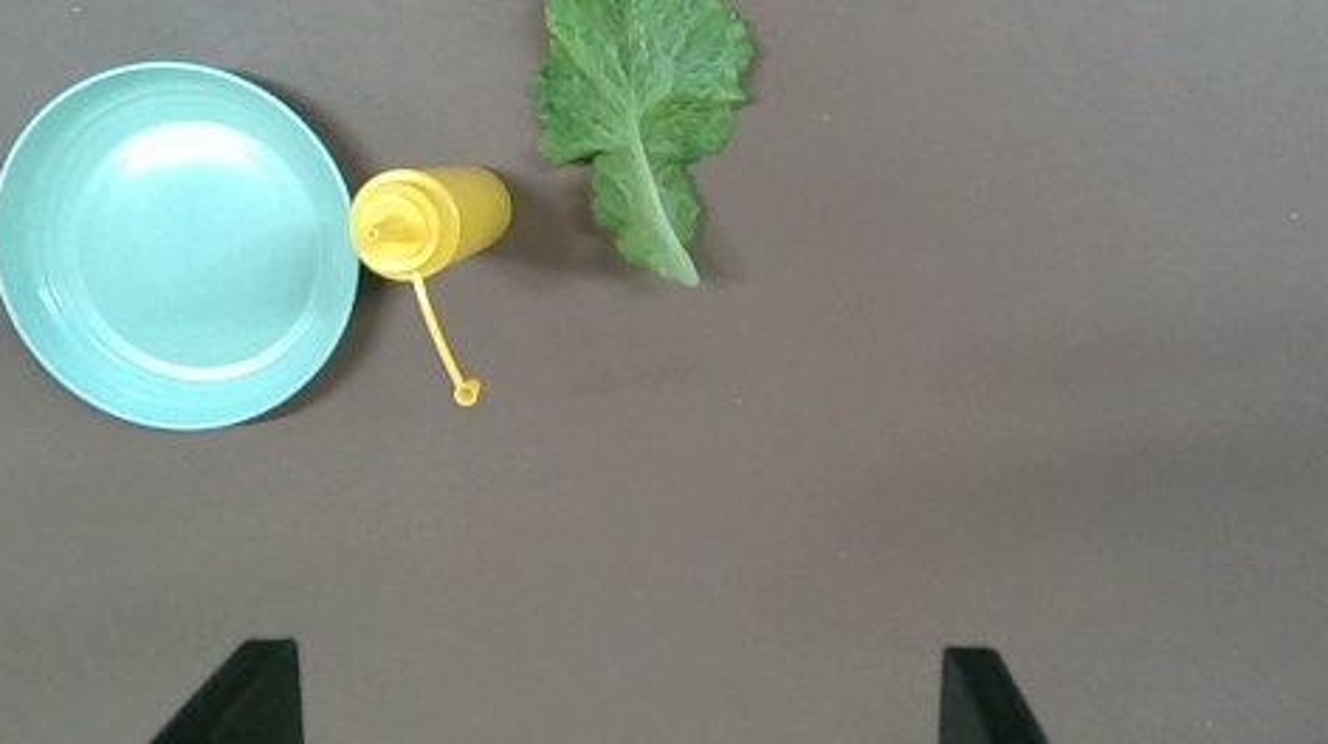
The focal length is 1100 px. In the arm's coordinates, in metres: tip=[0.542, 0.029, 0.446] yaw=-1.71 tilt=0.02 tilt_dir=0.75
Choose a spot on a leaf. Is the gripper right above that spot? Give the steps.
Leaf: at (635, 85)
Where the gripper would land: (688, 299)
Offset right in the picture ≈ -0.025 m
Offset up in the picture ≈ 0.117 m
Picture right, in the arm's axes = (cos(yaw), sin(yaw)) = (cos(-1.71), sin(-1.71)) = (-0.139, -0.990)
Picture up, in the arm's axes = (-sin(yaw), cos(yaw)) = (0.990, -0.139)
Move = offset right × picture right + offset up × picture up = -0.025 × (-0.139, -0.990) + 0.117 × (0.990, -0.139) = (0.119, 0.008) m
New position = tip + move = (0.542, 0.029) + (0.119, 0.008) = (0.661, 0.037) m
Distance to move = √(0.119² + 0.008²) = 0.119 m
Lined up (within 0.02 m)? 0.119 ≥ 0.02, so no
